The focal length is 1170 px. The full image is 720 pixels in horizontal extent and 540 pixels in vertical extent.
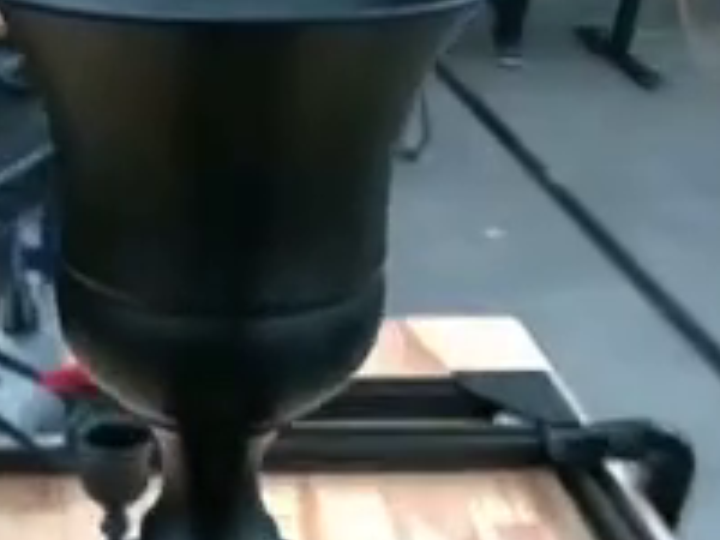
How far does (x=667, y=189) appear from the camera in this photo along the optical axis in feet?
11.626

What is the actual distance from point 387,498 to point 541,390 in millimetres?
140

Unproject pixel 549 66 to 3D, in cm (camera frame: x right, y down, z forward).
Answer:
(64.4, -71.7, 458.8)

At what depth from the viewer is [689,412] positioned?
244.2 centimetres

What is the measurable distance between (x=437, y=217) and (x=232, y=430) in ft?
10.213

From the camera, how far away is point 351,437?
0.673 metres

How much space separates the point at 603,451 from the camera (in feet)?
2.217

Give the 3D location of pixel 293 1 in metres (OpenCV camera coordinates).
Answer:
(-0.006, -0.023, 0.108)

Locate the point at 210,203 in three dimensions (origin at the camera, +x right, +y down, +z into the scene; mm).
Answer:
(-11, -5, 89)

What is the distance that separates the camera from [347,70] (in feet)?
0.292

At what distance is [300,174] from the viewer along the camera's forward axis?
0.297 feet

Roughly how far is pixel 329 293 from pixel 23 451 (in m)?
0.550

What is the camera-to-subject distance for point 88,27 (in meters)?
0.085

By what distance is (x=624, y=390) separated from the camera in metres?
2.487

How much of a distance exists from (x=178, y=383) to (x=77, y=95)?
24mm

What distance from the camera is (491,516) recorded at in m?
0.639

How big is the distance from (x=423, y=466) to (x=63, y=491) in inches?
7.91
